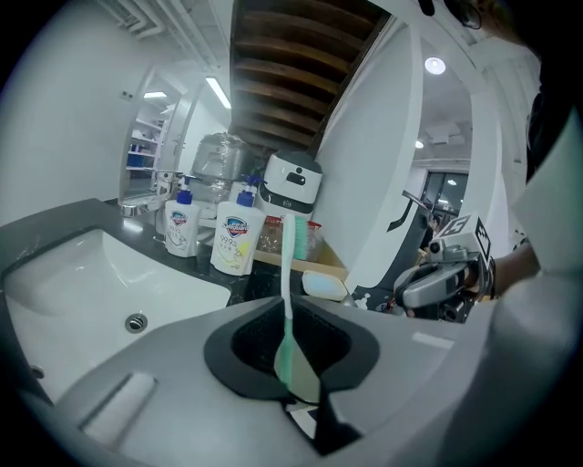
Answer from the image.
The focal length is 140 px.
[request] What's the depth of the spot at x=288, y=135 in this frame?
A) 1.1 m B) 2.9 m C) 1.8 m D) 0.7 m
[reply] C) 1.8 m
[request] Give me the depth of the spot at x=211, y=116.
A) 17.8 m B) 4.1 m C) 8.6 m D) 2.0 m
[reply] D) 2.0 m
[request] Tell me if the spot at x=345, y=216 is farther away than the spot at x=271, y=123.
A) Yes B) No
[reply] B) No
